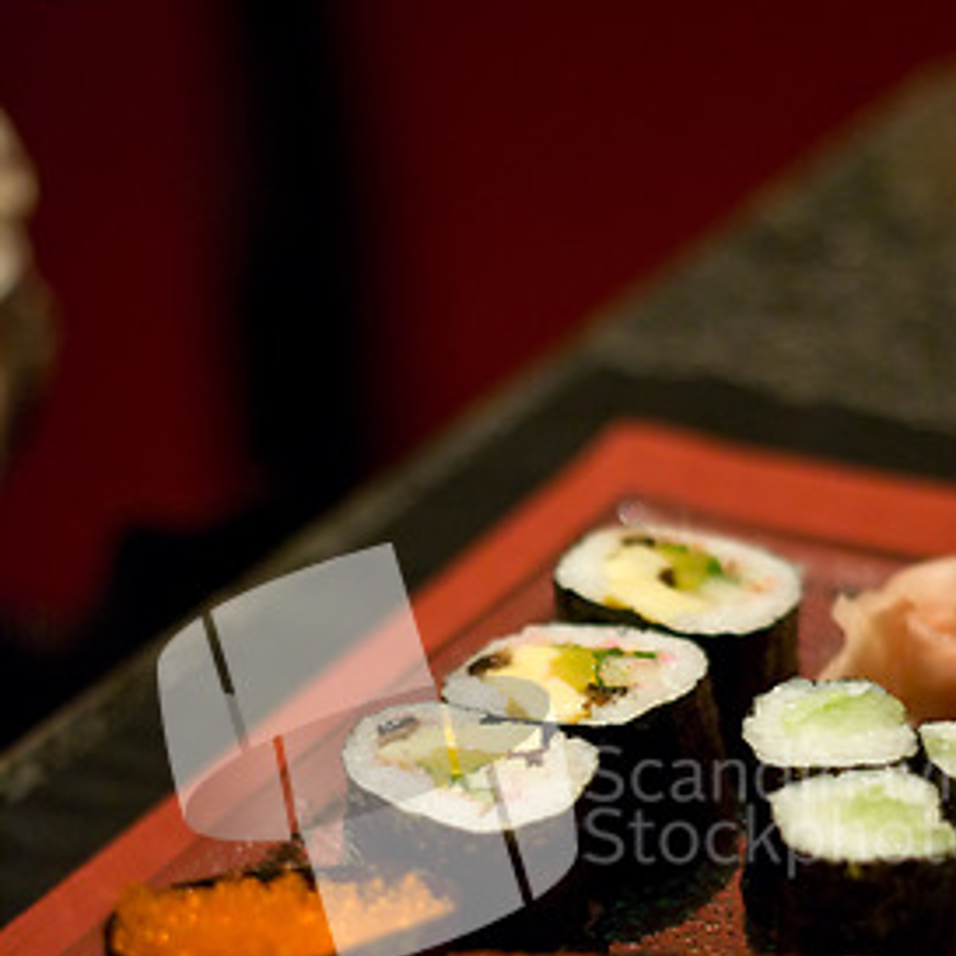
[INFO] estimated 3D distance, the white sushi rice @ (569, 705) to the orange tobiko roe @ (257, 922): 87 millimetres
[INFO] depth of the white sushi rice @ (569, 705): 516 millimetres
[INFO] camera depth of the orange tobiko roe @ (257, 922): 452 millimetres
